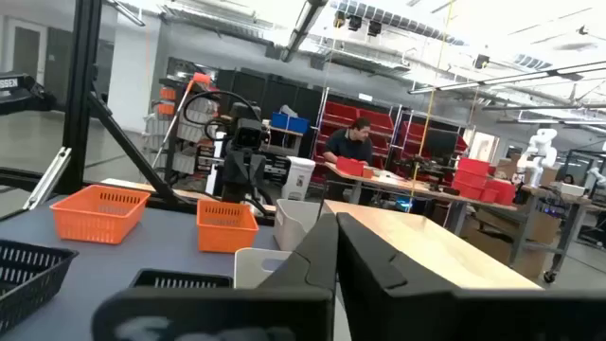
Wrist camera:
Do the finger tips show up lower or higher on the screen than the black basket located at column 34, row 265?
Higher.
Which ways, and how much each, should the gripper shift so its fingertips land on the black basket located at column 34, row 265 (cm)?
34.2 cm to the left, 18.2 cm down, 21.0 cm forward.
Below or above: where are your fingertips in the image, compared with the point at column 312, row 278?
Above.
